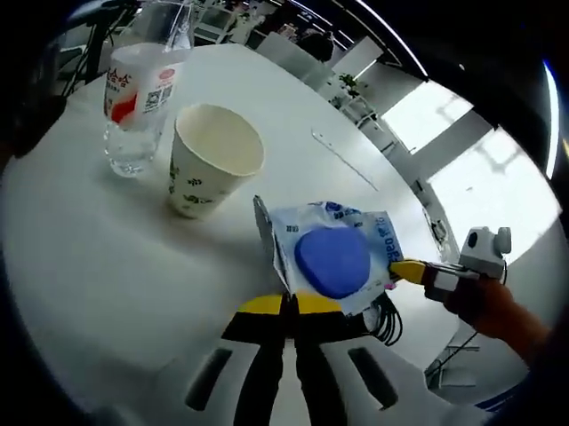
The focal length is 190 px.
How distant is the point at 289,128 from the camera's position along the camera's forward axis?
377mm

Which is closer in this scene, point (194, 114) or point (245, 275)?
point (194, 114)

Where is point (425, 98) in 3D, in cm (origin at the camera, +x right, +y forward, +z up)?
(300.9, 277.3, 252.3)

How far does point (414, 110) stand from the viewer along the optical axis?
9.803 feet

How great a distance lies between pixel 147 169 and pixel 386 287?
0.992 feet

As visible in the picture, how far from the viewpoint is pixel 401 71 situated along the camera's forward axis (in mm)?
3475

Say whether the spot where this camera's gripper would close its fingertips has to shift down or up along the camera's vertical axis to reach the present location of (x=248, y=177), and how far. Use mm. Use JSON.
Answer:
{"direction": "up", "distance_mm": 72}

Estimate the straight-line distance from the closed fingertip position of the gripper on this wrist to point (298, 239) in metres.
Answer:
0.056

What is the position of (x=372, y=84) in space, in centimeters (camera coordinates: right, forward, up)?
(251.4, 432.9, 384.4)

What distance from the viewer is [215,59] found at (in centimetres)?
36.6

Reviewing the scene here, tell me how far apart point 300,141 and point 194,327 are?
36.5cm

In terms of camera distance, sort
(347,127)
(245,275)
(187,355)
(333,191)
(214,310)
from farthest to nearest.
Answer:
(347,127) → (333,191) → (245,275) → (214,310) → (187,355)

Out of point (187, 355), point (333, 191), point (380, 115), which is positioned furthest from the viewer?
point (380, 115)

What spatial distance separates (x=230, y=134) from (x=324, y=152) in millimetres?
322

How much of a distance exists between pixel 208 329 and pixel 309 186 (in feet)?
0.826

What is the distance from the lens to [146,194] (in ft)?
0.436

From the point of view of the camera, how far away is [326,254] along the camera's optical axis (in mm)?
175

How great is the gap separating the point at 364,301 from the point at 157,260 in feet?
0.682

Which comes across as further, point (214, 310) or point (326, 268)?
point (326, 268)

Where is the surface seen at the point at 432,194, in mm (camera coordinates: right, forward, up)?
(2163, 2245, 253)

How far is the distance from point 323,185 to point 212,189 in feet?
0.819

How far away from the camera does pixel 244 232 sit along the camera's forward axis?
184mm

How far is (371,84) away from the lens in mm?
4410

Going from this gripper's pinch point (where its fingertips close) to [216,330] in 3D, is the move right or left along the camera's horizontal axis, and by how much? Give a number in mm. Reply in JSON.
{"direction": "left", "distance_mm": 56}

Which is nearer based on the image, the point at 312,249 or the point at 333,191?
the point at 312,249

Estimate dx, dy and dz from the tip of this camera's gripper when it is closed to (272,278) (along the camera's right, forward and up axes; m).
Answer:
(-0.015, 0.053, -0.016)

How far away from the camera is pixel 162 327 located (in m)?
0.093
